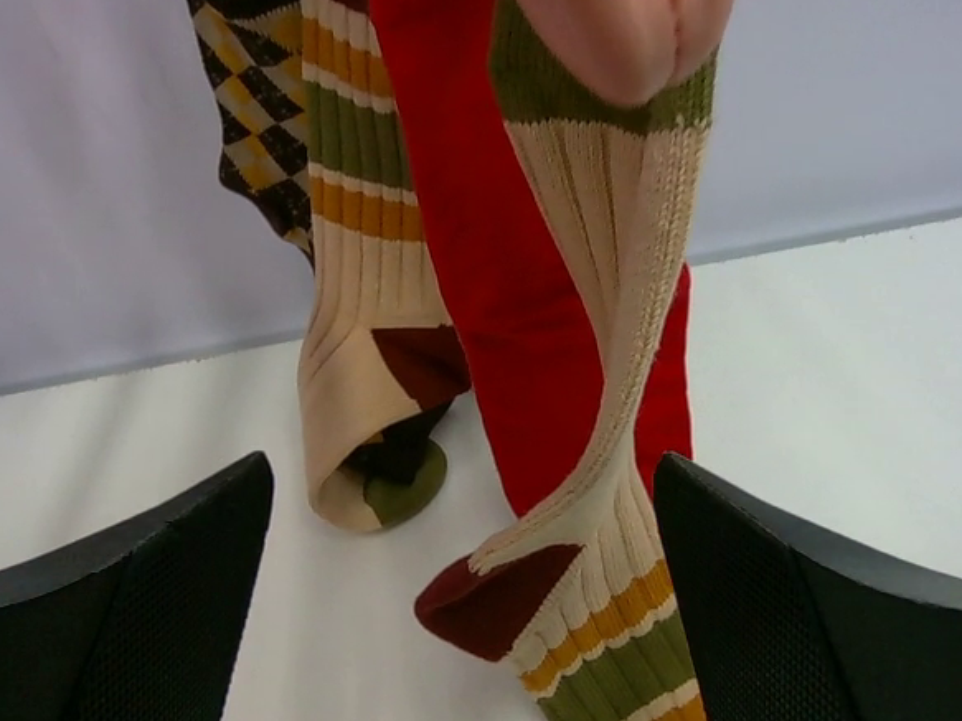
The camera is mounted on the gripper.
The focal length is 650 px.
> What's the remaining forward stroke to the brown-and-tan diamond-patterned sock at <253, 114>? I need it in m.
roughly 0.208 meters
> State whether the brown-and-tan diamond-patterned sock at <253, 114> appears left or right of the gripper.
left
